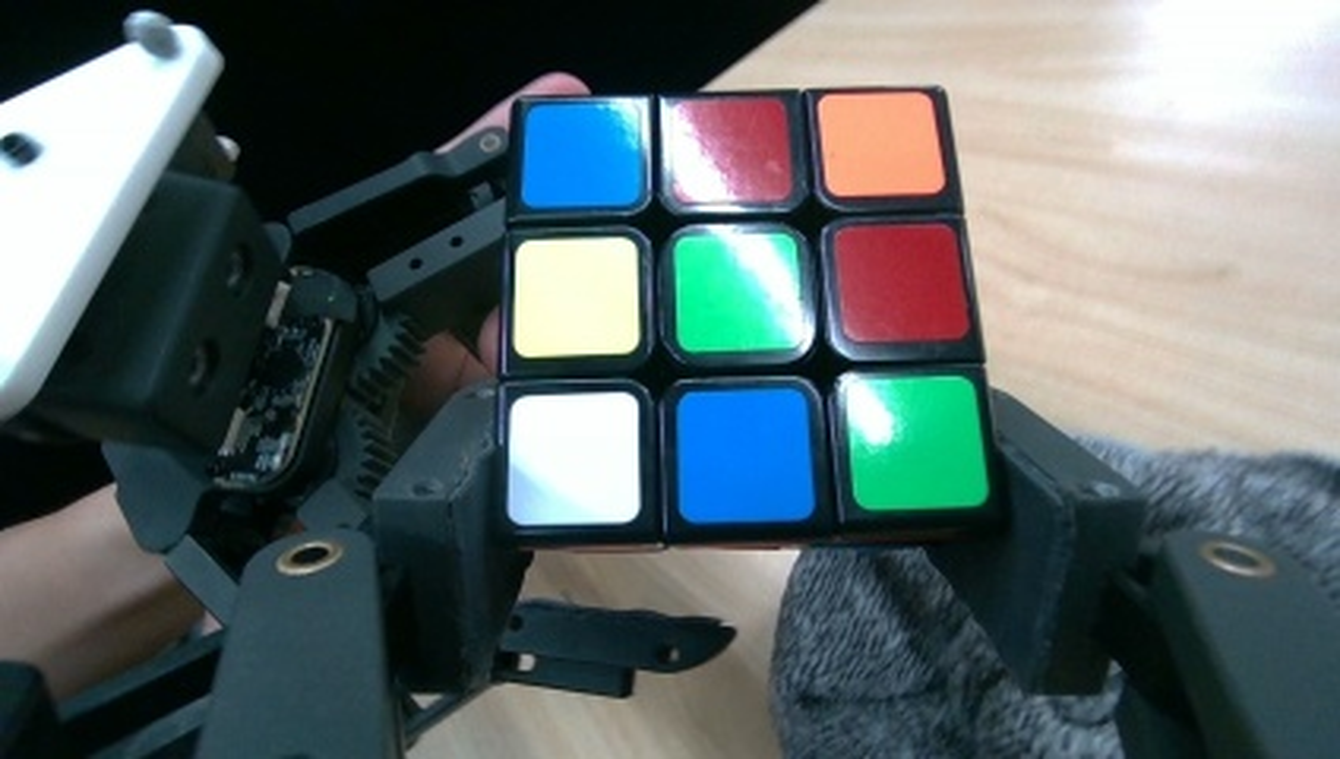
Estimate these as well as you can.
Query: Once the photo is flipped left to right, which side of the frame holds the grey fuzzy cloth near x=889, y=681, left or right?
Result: left
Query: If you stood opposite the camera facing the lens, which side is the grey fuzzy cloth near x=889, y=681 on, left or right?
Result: left
